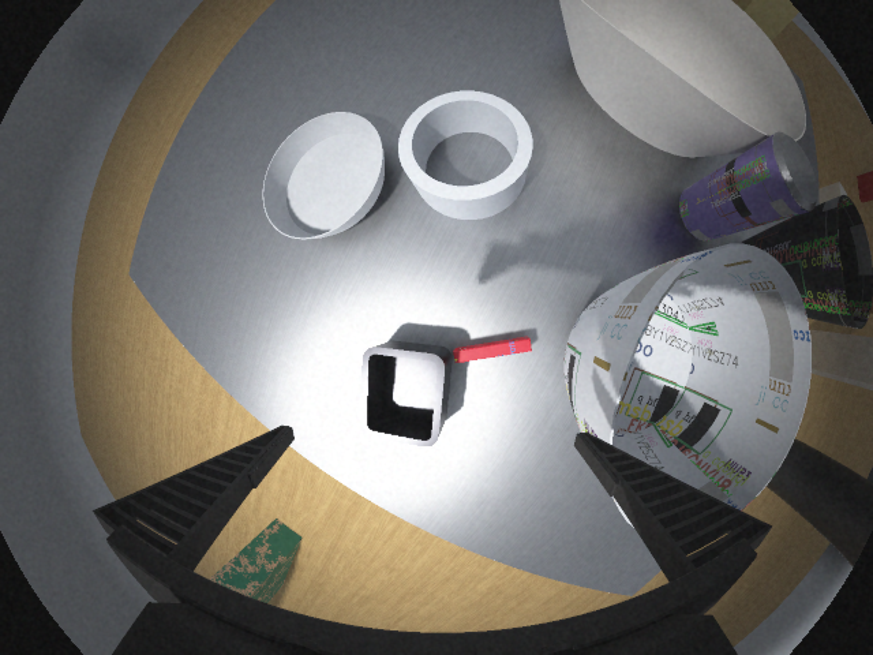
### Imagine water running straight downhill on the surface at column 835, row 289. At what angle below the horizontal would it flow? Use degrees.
87°

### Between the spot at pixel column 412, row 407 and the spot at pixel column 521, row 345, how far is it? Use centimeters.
10.4 cm

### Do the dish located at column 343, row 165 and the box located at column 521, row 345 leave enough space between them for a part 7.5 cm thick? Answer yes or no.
yes

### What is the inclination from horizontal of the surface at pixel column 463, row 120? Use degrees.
90°

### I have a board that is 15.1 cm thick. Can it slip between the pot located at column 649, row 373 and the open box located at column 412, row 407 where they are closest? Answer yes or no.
no

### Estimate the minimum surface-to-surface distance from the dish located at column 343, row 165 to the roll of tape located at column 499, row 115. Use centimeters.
1.9 cm

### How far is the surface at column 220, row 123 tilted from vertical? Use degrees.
90°

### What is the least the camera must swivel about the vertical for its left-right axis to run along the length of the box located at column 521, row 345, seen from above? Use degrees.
10°

